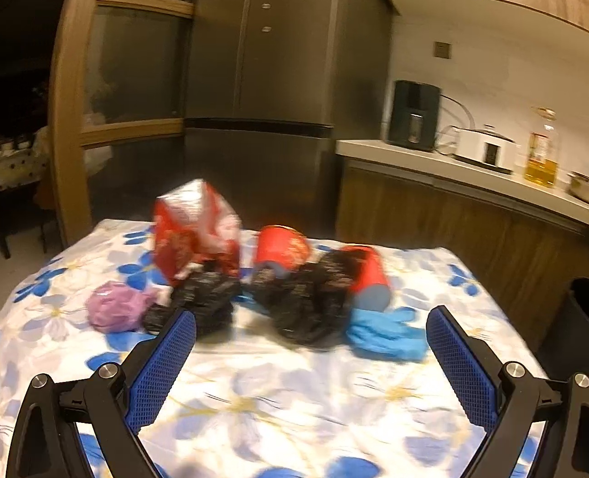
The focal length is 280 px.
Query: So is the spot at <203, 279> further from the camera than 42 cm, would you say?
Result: No.
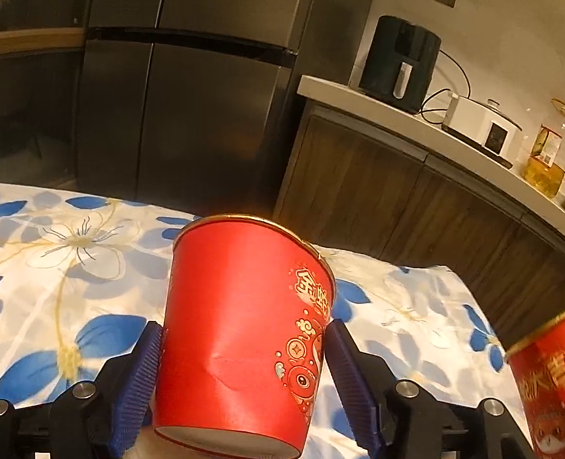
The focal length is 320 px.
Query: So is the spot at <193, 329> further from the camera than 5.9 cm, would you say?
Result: Yes.
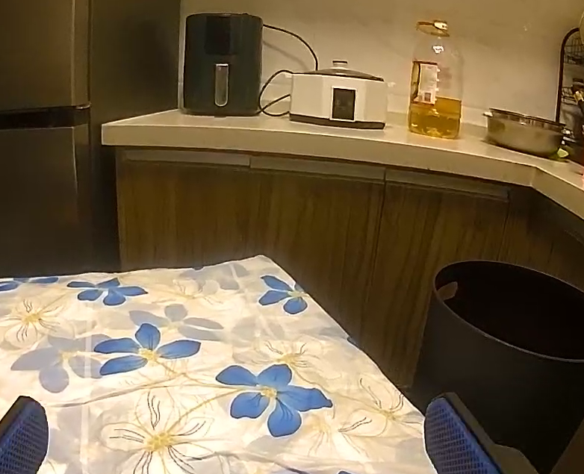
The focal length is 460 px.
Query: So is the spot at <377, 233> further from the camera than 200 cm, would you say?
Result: No.
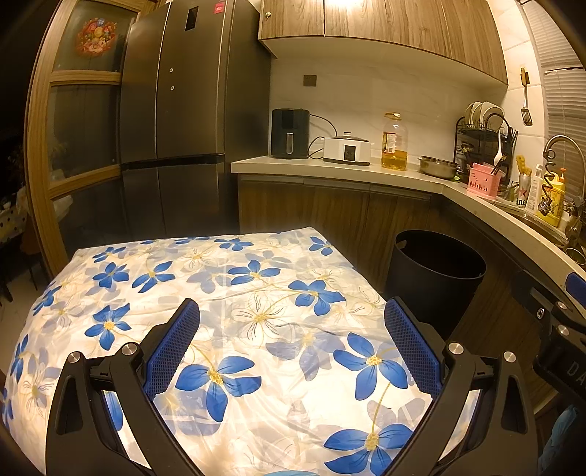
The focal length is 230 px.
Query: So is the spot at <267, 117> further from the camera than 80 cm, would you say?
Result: Yes.
